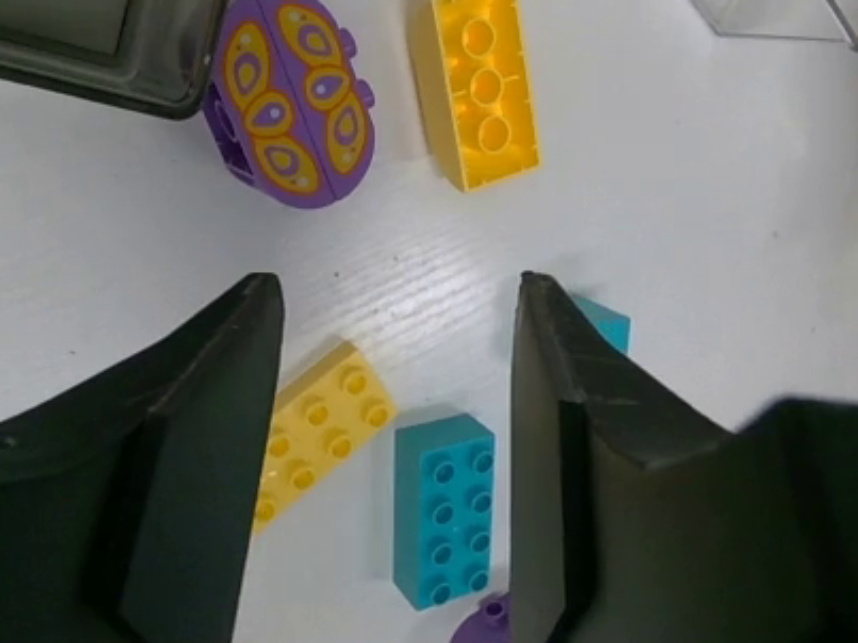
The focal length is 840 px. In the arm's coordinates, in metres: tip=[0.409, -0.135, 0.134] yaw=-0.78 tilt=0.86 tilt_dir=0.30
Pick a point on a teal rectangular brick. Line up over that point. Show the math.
Teal rectangular brick: at (446, 505)
Going straight down, the gripper lands at: (197, 204)
Gap right in the picture ≈ 0.079 m
Gap up in the picture ≈ -0.111 m
Picture right, in the arm's axes = (cos(yaw), sin(yaw)) = (cos(-0.78), sin(-0.78)) = (0.711, -0.703)
Picture up, in the arm's axes = (-sin(yaw), cos(yaw)) = (0.703, 0.711)
Move = gap right × picture right + gap up × picture up = 0.079 × (0.711, -0.703) + (-0.111) × (0.703, 0.711) = (-0.022, -0.134) m
New position = tip + move = (0.409, -0.135) + (-0.022, -0.134) = (0.387, -0.269) m
Distance to move = √((-0.022)² + (-0.134)²) = 0.136 m
Lined up already (within 0.02 m)? 0.136 ≥ 0.02, so no
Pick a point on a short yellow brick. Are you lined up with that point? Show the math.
Short yellow brick: at (477, 84)
Going straight down, the gripper lands at: (197, 204)
Gap right in the picture ≈ 0.085 m
Gap up in the picture ≈ 0.036 m
Picture right, in the arm's axes = (cos(yaw), sin(yaw)) = (cos(-0.78), sin(-0.78)) = (0.711, -0.703)
Picture up, in the arm's axes = (-sin(yaw), cos(yaw)) = (0.703, 0.711)
Move = gap right × picture right + gap up × picture up = 0.085 × (0.711, -0.703) + 0.036 × (0.703, 0.711) = (0.086, -0.034) m
New position = tip + move = (0.409, -0.135) + (0.086, -0.034) = (0.495, -0.169) m
Distance to move = √(0.086² + (-0.034)²) = 0.092 m
Lined up (within 0.02 m)? 0.092 ≥ 0.02, so no
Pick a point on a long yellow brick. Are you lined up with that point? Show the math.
Long yellow brick: at (318, 431)
Going straight down, the gripper lands at: (197, 204)
Gap right in the picture ≈ 0.035 m
Gap up in the picture ≈ -0.078 m
Picture right, in the arm's axes = (cos(yaw), sin(yaw)) = (cos(-0.78), sin(-0.78)) = (0.711, -0.703)
Picture up, in the arm's axes = (-sin(yaw), cos(yaw)) = (0.703, 0.711)
Move = gap right × picture right + gap up × picture up = 0.035 × (0.711, -0.703) + (-0.078) × (0.703, 0.711) = (-0.030, -0.080) m
New position = tip + move = (0.409, -0.135) + (-0.030, -0.080) = (0.379, -0.215) m
Distance to move = √((-0.030)² + (-0.080)²) = 0.085 m
Lined up (within 0.02 m)? 0.085 ≥ 0.02, so no
